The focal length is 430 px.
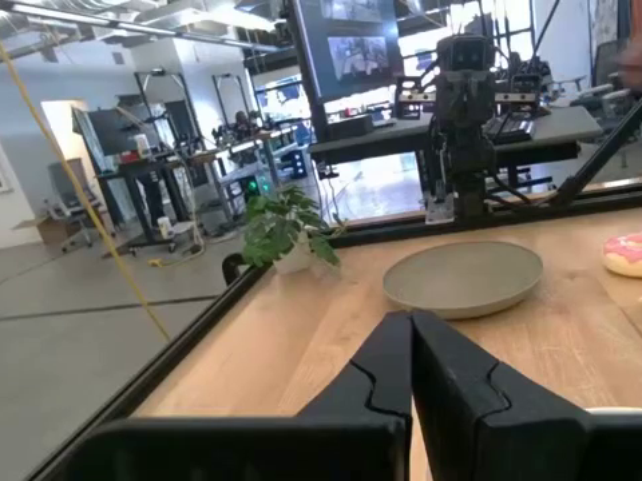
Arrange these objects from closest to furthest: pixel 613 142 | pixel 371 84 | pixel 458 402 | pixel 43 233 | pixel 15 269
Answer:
pixel 458 402
pixel 613 142
pixel 371 84
pixel 15 269
pixel 43 233

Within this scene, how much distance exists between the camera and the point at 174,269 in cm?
366.9

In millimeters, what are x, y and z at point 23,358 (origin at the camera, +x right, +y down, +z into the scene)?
(-1756, 704, 2730)

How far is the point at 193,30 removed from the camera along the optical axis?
489.2 cm

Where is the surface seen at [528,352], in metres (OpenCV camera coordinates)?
(0.187, 0.101, 0.371)

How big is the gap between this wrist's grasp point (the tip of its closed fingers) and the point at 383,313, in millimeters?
409

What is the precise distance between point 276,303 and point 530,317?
0.33m

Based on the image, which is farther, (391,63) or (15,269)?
(15,269)

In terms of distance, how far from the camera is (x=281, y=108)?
193.91 inches

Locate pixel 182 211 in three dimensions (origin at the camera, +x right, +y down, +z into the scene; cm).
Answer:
(-132.4, -27.6, 433.6)

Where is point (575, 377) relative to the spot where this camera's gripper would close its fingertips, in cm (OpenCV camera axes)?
(18.3, 9.0, 21.9)

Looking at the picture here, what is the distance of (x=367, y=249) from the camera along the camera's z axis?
0.73 meters

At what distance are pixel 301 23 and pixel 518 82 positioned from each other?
0.74 m

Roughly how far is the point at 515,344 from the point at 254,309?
0.35m

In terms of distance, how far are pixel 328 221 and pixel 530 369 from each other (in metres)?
0.45

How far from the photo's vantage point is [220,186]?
439.1 cm

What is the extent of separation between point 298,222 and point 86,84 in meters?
5.12

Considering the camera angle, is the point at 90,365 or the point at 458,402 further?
the point at 90,365

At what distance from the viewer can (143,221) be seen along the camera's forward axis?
435.7 cm

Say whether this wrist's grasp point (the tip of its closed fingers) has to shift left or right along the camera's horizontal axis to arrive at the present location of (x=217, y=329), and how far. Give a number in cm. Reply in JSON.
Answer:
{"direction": "left", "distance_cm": 15.6}

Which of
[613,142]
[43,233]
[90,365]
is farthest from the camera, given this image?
[43,233]

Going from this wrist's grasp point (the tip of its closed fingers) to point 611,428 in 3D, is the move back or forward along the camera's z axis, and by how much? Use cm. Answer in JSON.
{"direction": "back", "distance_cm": 7.5}

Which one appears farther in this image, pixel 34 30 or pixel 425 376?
pixel 34 30

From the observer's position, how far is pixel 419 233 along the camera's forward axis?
0.72 m

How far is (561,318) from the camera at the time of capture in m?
0.41

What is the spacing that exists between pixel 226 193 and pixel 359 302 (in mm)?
4078

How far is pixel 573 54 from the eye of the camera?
330.7cm
